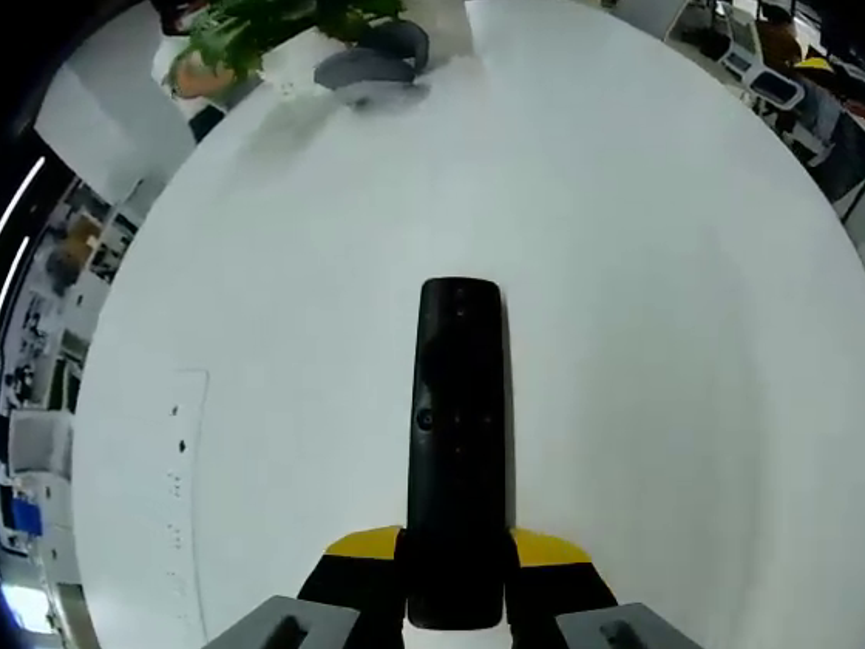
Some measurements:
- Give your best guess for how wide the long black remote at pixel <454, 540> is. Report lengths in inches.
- I'd estimate 1.4 inches.
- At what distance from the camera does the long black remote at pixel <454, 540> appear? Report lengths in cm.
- It's roughly 10.5 centimeters from the lens.
